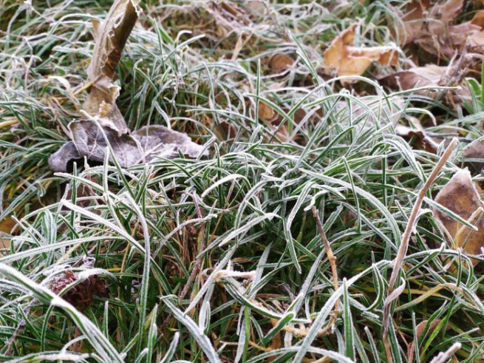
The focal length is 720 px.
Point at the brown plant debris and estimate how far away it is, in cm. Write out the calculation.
Pixel: (356, 55)
Edge pixels: (324, 54), (397, 56)
Apparent span = √((397 − 324)² + (56 − 54)²) = 73 px
Real span ≈ 7.2 cm
Distance = focal length × real span ÷ apparent span = 720 × 7.2 ÷ 73 = 71.0 cm
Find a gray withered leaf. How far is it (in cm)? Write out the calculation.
Pixel: (121, 144)
Edge pixels: (52, 154), (201, 146)
Apparent span = √((201 − 52)² + (154 − 146)²) = 149 px
Real span ≈ 11.8 cm
Distance = focal length × real span ÷ apparent span = 720 × 11.8 ÷ 149 = 57.0 cm
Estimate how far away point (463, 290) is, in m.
0.454
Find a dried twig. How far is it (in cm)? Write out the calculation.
Pixel: (410, 230)
Edge pixels: (382, 336), (456, 138)
Apparent span = √((456 − 382)² + (336 − 138)²) = 211 px
Real span ≈ 11.8 cm
Distance = focal length × real span ÷ apparent span = 720 × 11.8 ÷ 211 = 40.3 cm
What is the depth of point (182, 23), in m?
0.784
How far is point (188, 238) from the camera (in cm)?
48.6
